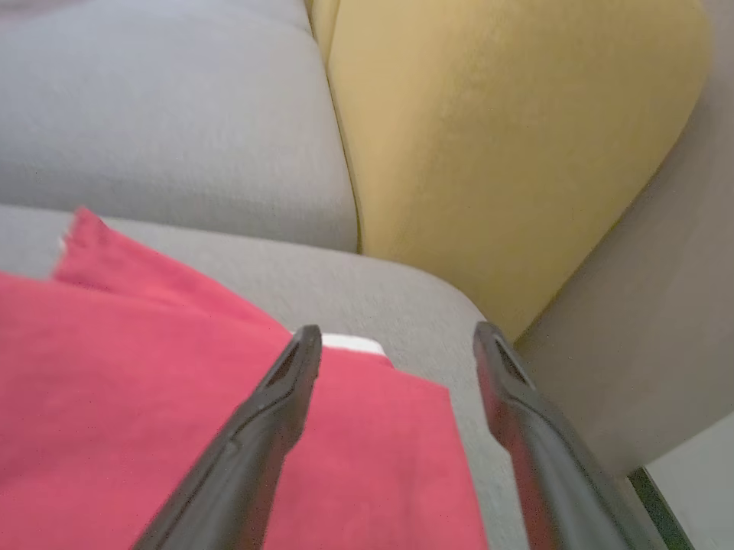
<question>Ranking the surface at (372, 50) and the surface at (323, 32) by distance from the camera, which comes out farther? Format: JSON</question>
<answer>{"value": "surface at (323, 32)"}</answer>
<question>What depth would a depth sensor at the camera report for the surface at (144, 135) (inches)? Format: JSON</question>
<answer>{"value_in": 18}</answer>
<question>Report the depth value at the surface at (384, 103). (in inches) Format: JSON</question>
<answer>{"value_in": 21}</answer>
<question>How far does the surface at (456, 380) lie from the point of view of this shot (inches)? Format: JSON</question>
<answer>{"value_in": 11}</answer>
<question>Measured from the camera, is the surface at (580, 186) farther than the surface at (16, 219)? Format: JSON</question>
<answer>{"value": true}</answer>
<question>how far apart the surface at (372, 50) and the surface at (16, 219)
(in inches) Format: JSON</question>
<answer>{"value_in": 22}</answer>
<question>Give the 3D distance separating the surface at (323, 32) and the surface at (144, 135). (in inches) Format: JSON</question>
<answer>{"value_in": 46}</answer>
